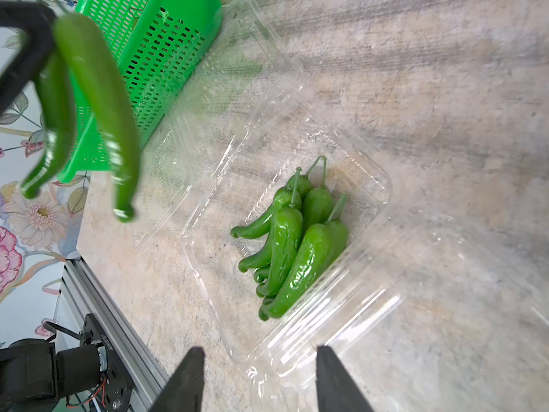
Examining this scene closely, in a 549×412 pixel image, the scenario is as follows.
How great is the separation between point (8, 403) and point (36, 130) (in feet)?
1.558

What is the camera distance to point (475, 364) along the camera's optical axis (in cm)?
16.3

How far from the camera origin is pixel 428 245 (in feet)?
0.604

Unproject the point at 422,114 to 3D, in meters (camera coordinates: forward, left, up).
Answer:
(0.196, -0.101, 0.058)

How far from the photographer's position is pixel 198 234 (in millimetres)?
332

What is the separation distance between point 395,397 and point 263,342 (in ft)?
0.371

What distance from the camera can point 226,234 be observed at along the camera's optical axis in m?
0.301

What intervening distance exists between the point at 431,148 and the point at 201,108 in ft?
0.902

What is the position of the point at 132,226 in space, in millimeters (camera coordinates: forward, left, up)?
(442, 236, -31)

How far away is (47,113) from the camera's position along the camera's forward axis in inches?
5.72

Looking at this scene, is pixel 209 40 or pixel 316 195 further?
pixel 209 40

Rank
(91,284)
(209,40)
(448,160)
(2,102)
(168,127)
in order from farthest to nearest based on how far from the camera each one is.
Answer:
(91,284)
(168,127)
(209,40)
(448,160)
(2,102)

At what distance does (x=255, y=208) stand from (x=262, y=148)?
0.058 meters

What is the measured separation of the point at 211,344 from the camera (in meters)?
0.295

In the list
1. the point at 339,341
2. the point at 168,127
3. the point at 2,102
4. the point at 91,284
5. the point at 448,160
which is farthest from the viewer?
the point at 91,284

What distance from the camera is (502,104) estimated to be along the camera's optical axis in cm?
17.1

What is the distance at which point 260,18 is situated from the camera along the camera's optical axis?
308 mm

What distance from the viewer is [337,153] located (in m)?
0.231

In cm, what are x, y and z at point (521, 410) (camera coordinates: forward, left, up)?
(15.0, -12.8, -10.0)

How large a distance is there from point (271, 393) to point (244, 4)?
1.276 ft

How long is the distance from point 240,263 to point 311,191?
0.097m

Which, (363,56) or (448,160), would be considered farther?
(363,56)

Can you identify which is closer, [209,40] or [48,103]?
[48,103]
